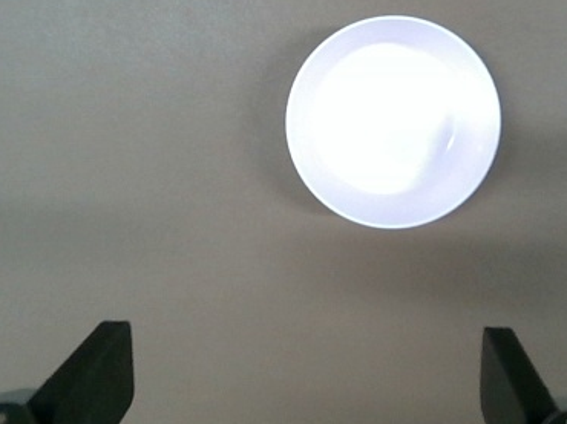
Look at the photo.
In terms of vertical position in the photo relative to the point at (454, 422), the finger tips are further up.
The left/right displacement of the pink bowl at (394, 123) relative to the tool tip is 4.1 cm to the right.
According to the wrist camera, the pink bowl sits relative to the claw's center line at 5.2 cm up.
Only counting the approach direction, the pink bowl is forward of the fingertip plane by 21.8 cm.
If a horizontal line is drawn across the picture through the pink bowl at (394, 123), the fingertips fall below it.
